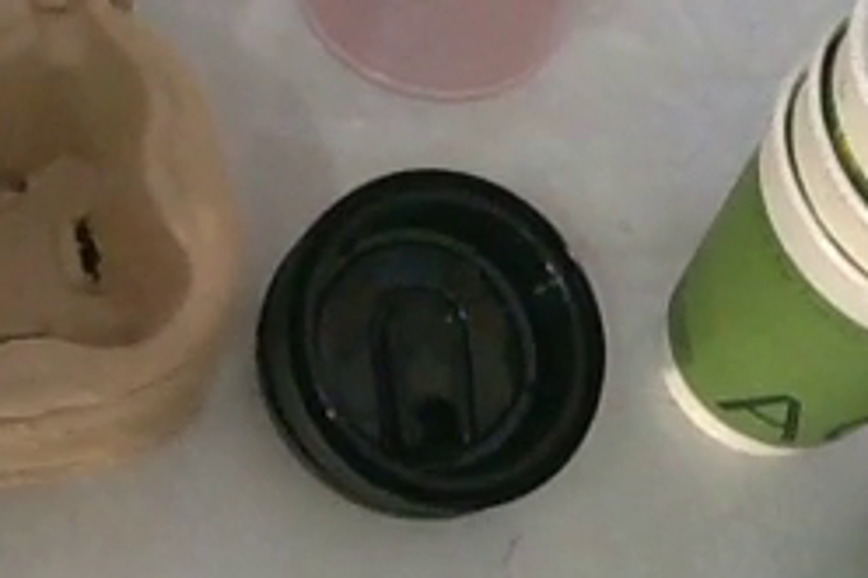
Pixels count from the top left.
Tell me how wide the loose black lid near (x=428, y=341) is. ~9.0 centimetres
